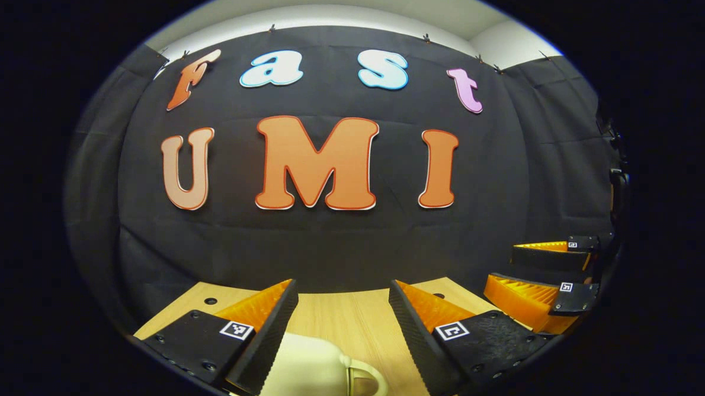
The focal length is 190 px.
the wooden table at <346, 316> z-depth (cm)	54.2
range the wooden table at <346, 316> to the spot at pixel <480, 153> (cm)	96.5
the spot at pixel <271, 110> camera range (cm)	52.3
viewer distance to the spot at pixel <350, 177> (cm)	61.8
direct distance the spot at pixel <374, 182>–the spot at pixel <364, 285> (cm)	47.9
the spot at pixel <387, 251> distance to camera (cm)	70.8
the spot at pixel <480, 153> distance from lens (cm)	72.9
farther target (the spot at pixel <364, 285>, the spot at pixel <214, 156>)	spot at pixel <364, 285>
